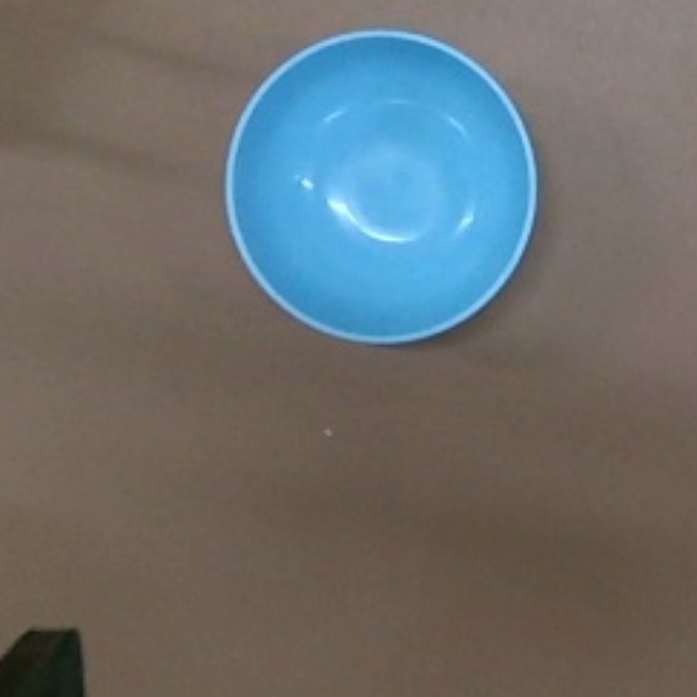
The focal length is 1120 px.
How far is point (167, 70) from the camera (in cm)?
53.5
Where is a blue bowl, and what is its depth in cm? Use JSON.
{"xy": [382, 187], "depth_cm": 52.0}
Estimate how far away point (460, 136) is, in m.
0.51
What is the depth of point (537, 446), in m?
0.53
